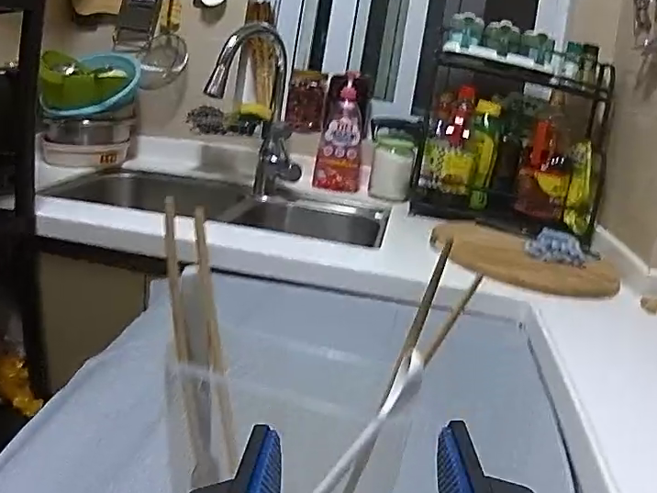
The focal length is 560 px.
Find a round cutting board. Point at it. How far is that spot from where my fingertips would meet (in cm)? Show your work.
Where the fingertips would meet: at (360, 459), depth ≈ 12.9 cm
Round cutting board: at (492, 252), depth ≈ 92.7 cm
Forward = object depth − fingertip depth = 92.7 − 12.9 = 79.8 cm
Right of the fingertips ≈ 22.8 cm
Down from the fingertips ≈ -12.3 cm
Distance = √(forward² + right² + down²) = √(79.8² + 22.8² + (-12.3)²) = 83.9 cm
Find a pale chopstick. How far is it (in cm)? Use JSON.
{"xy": [217, 364], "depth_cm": 31.2}
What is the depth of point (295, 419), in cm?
30.1
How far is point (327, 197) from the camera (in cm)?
125.0
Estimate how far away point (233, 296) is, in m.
0.758
